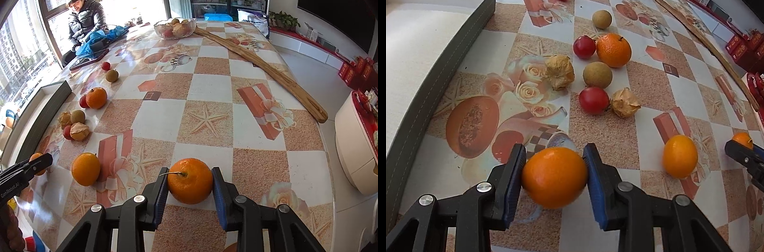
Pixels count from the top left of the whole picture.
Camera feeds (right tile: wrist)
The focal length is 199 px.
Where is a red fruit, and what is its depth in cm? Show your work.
Pixel: (584, 47)
Edge pixels: (576, 39), (592, 55)
Size in pixels = sqrt((592 - 576)^2 + (55 - 39)^2) = 23 px
True size ≈ 2.3 cm
Distance = focal length * true size / size in pixels = 199 * 2.3 / 23 = 19.9 cm
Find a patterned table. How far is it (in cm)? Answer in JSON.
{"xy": [671, 80], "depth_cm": 21.9}
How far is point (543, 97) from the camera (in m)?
0.167
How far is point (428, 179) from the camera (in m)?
0.109
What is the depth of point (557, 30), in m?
0.224
